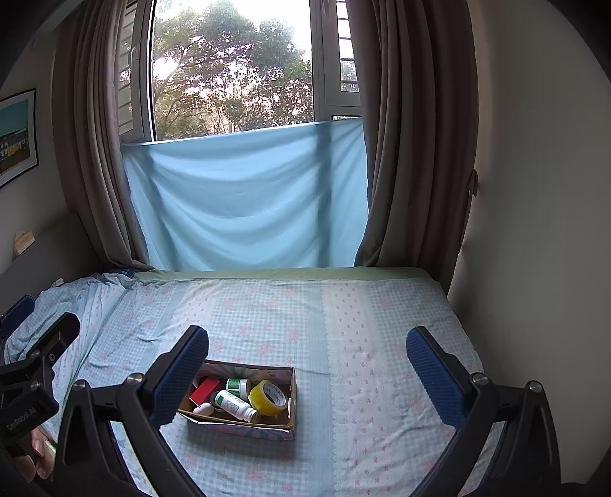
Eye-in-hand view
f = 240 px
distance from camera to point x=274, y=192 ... 107.6 cm
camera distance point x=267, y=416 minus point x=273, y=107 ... -37.0 cm
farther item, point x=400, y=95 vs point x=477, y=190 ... point x=477, y=190
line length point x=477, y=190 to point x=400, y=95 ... 50.6 cm
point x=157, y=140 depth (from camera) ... 93.6 cm
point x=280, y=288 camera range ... 93.9 cm
